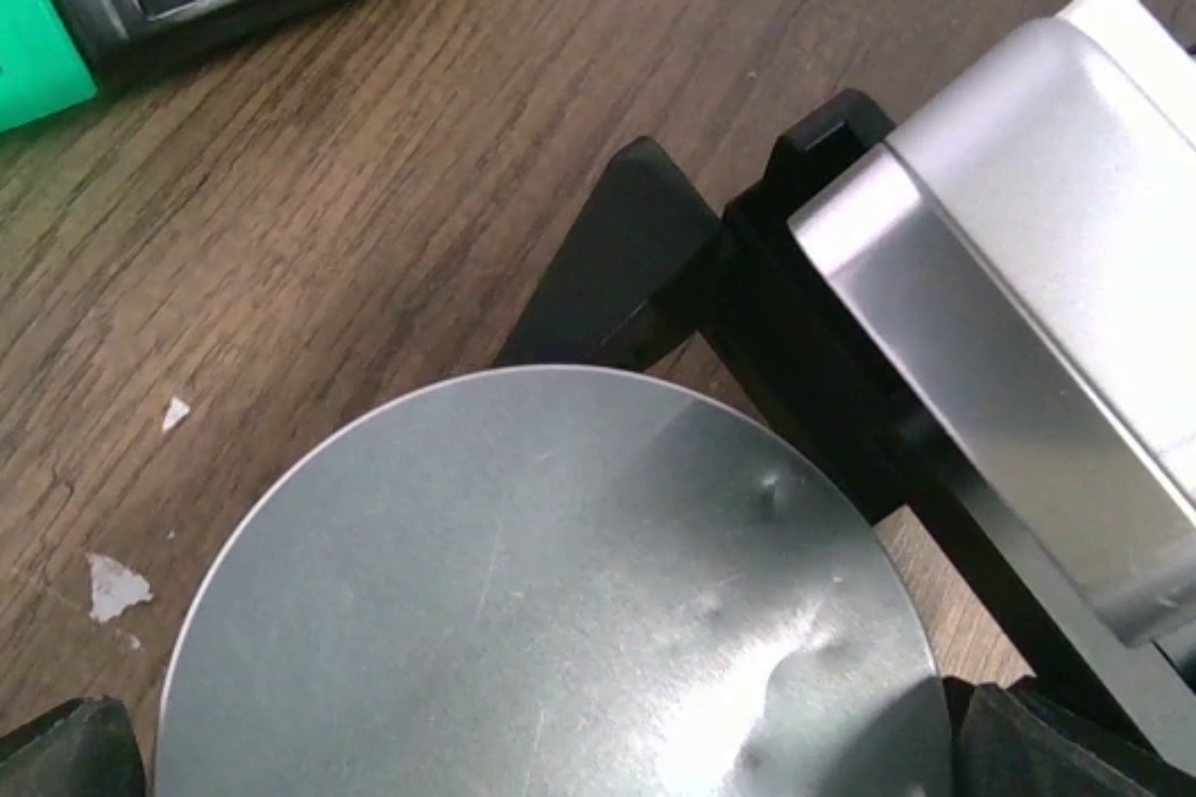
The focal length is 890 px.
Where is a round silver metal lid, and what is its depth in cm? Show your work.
Pixel: (551, 675)
Opposite edges: (173, 663), (932, 663)
Size in pixels = 932 − 173 = 759 px
True size ≈ 8.3 cm
Depth = focal length × true size ÷ size in pixels = 890 × 8.3 ÷ 759 = 9.7 cm
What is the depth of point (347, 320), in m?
0.21
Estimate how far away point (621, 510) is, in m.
0.10
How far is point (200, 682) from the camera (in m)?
0.09
